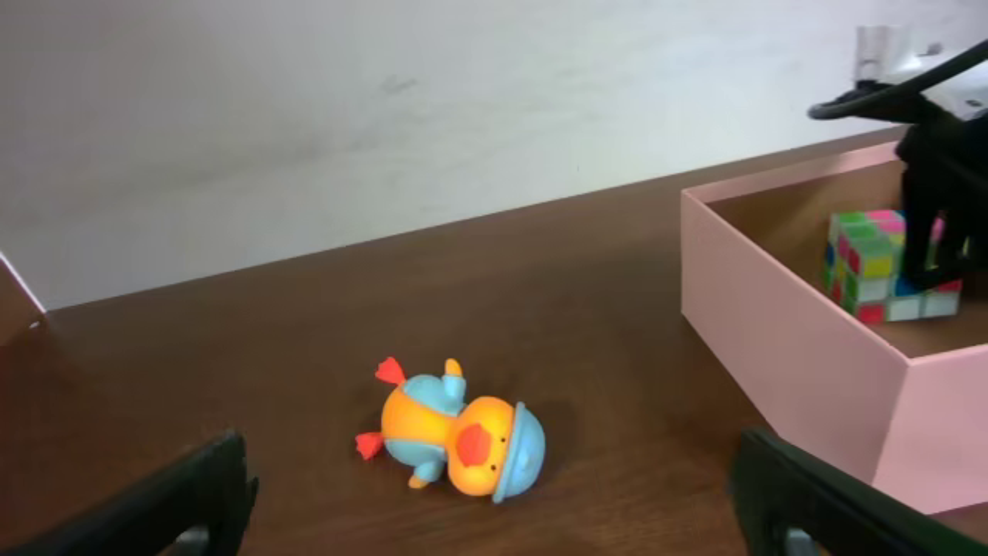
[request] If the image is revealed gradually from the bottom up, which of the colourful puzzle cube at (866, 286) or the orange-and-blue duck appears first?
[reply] the orange-and-blue duck
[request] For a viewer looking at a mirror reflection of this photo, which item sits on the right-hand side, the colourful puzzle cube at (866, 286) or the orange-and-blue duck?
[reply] the orange-and-blue duck
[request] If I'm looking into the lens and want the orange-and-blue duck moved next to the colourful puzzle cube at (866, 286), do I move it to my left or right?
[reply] left
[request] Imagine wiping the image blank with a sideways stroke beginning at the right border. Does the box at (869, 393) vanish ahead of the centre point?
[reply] yes
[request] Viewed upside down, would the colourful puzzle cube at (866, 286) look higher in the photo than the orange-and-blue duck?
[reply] no
